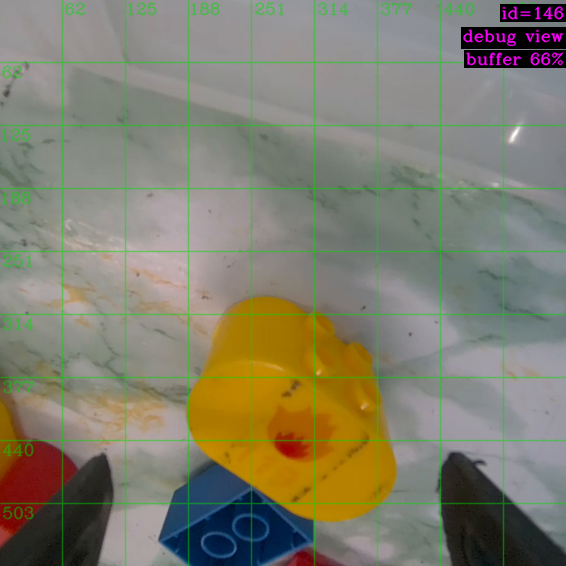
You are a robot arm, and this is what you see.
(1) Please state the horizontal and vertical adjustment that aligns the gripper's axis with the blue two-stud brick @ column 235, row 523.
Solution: left: 0.012 metres and down: 0.052 metres
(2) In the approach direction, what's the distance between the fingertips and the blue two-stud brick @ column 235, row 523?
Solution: 0.020 metres
